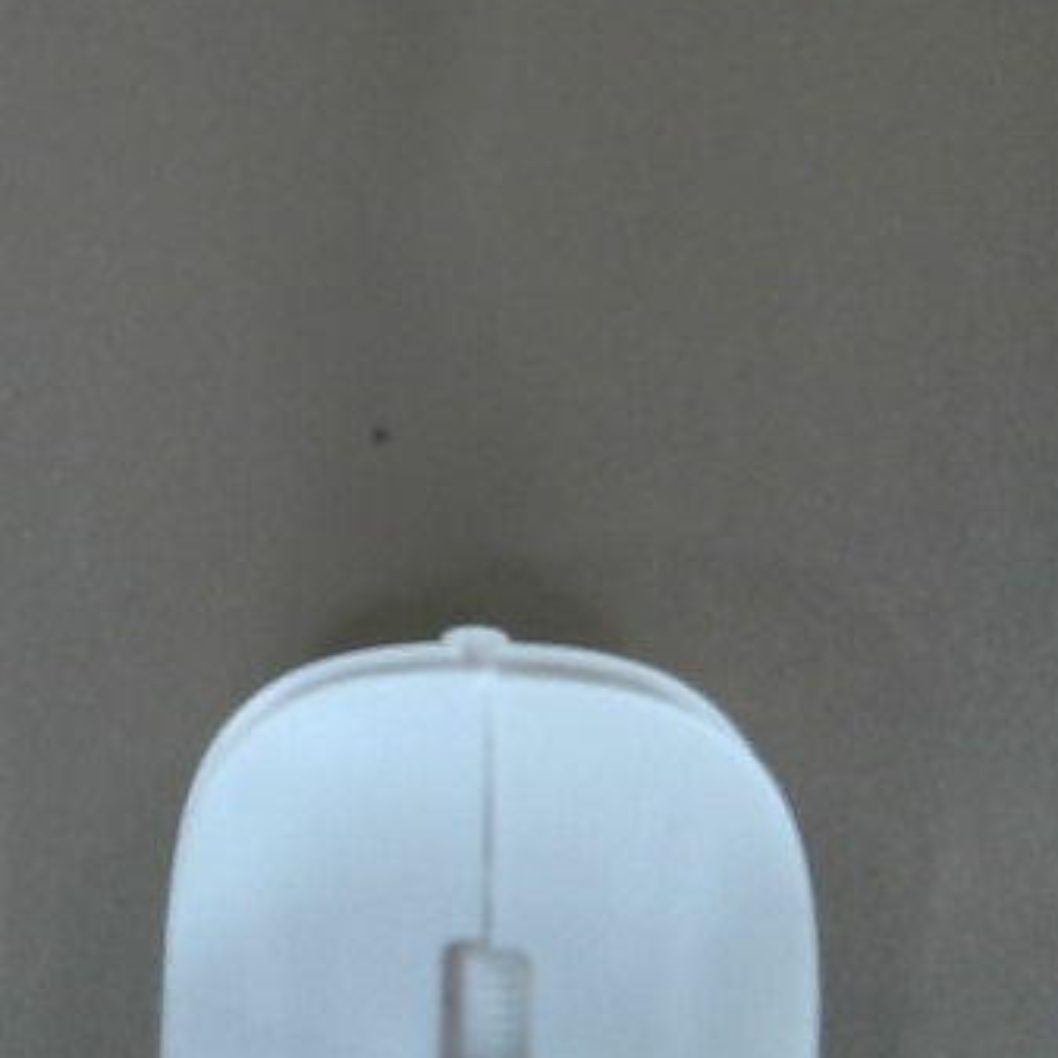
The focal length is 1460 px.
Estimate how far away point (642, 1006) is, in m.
0.135
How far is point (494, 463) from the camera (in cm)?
14.4
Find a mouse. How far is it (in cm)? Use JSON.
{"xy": [494, 930], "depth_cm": 13.5}
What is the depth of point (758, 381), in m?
0.141
